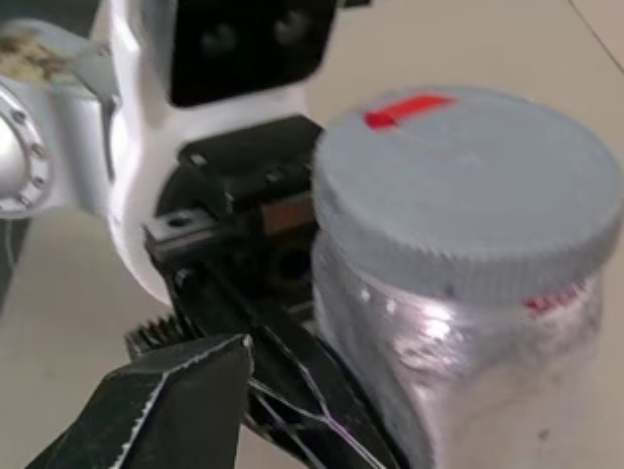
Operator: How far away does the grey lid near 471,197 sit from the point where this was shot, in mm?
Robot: 113 mm
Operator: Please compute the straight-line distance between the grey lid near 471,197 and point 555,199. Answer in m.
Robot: 0.012 m
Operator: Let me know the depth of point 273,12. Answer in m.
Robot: 0.176 m
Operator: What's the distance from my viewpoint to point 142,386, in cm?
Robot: 7.9 cm
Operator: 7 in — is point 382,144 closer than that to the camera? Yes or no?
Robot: yes
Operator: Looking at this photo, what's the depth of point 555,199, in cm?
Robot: 11.2 cm
